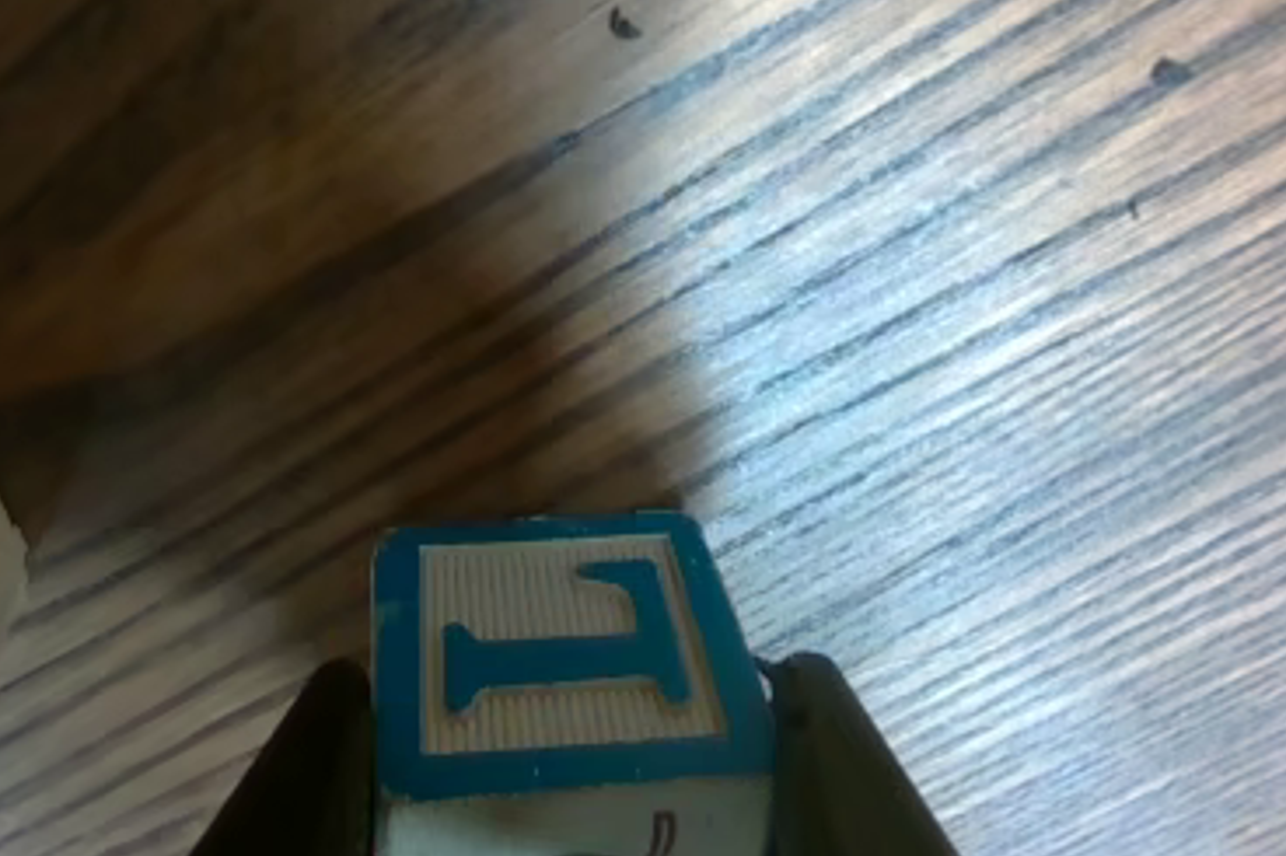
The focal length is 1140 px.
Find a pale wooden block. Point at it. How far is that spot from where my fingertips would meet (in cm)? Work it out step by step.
Where the fingertips would meet: at (545, 721), depth ≈ 9.5 cm
Pale wooden block: at (571, 714), depth ≈ 8.4 cm
Ahead = object depth − fingertip depth = 8.4 − 9.5 = -1.1 cm
Right of the fingertips ≈ 0.2 cm
Down from the fingertips ≈ -0.5 cm
Total distance = √(ahead² + right² + down²) = √((-1.1)² + 0.2² + (-0.5)²) = 1.2 cm
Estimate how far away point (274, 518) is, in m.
0.101
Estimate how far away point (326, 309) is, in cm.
9.2
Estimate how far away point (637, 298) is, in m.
0.095
